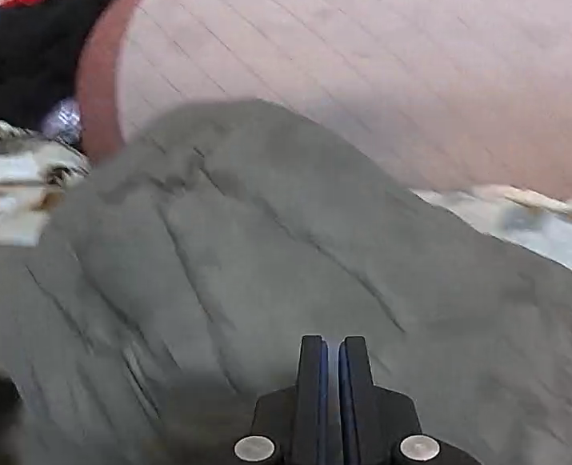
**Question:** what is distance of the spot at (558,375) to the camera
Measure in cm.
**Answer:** The distance between the lens and the spot at (558,375) is 20.9 cm.

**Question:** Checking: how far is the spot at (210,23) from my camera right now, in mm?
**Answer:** Measured from the camera, the spot at (210,23) is 476 mm away.

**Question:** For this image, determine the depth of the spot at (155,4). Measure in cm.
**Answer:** Relative to the camera, the spot at (155,4) sits at a depth of 51.7 cm.

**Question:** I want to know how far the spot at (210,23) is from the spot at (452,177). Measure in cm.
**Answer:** The estimated distance from the spot at (452,177) to the spot at (210,23) is 29.1 cm.

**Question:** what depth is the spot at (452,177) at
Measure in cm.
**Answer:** From the lens, the spot at (452,177) is about 44.7 cm away.

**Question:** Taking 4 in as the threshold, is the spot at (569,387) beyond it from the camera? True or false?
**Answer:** true

